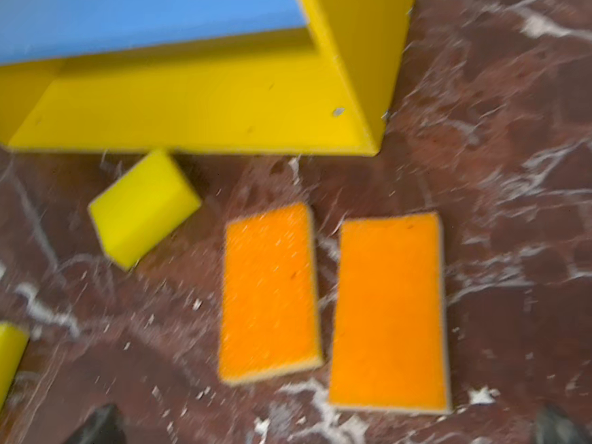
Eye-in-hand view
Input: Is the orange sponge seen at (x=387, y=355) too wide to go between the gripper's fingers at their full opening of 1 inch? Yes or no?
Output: Yes
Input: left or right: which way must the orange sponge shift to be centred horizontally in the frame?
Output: Left
